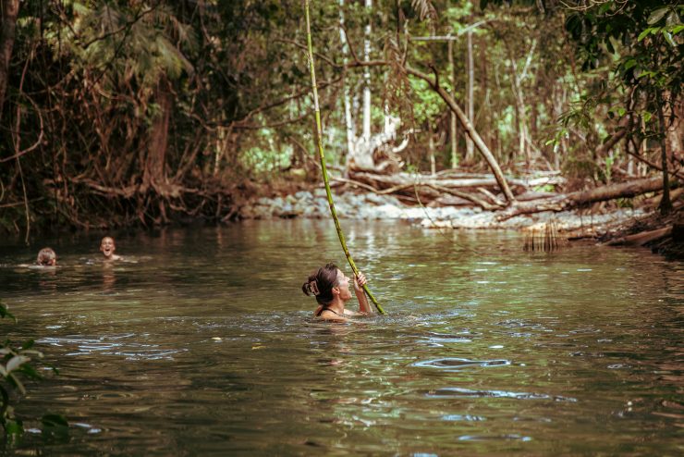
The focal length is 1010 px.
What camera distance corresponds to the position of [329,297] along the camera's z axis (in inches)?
400

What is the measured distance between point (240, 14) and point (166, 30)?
81.0 inches

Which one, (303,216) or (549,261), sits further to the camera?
(303,216)

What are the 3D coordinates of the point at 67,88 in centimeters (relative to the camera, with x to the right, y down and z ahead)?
(-686, -349, 2517)

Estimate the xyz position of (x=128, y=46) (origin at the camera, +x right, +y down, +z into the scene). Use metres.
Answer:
(-4.87, -4.13, 22.97)

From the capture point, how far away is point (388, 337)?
912cm

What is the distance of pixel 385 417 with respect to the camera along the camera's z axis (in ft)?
19.5

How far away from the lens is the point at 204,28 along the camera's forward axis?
27.0 metres

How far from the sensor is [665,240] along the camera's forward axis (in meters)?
17.6

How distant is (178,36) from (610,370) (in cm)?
2163

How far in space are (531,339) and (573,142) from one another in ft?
93.0

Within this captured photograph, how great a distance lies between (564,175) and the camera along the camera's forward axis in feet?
81.7

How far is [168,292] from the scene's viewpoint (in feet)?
43.9

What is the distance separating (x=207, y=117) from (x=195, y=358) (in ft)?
75.9

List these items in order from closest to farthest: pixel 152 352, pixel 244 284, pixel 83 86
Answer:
pixel 152 352
pixel 244 284
pixel 83 86

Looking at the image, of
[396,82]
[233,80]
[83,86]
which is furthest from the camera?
[233,80]

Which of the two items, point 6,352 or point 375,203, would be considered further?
point 375,203

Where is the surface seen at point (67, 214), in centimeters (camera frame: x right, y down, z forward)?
(-705, -37, 2597)

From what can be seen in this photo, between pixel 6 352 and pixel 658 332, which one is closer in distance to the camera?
pixel 6 352

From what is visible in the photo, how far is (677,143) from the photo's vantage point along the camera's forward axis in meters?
21.7

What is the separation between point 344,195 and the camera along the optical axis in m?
36.0

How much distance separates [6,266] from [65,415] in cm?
1170

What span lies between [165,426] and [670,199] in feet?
51.0
